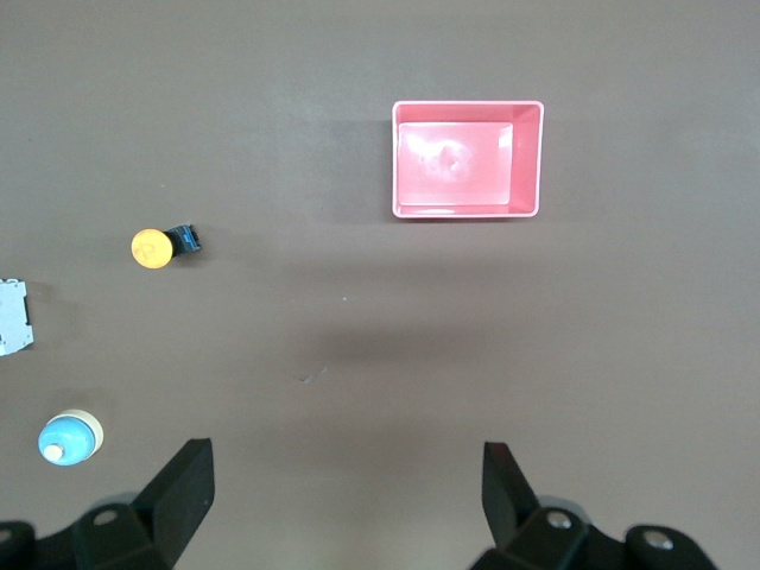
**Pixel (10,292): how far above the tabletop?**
about 27 mm

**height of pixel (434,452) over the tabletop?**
about 0 mm

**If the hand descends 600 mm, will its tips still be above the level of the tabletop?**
no

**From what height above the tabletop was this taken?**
about 526 mm

